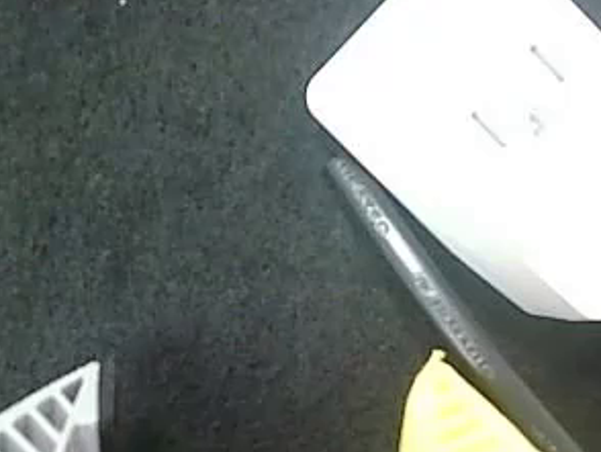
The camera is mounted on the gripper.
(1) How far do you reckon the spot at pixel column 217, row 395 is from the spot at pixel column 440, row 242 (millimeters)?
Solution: 38 mm
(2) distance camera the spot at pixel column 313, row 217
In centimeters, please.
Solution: 13.5 cm
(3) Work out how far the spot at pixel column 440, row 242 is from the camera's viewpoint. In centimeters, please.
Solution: 13.6 cm
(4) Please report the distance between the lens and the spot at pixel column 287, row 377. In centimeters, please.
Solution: 13.2 cm
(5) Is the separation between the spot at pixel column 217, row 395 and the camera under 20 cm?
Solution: Yes
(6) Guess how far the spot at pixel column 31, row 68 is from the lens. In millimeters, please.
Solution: 130 mm
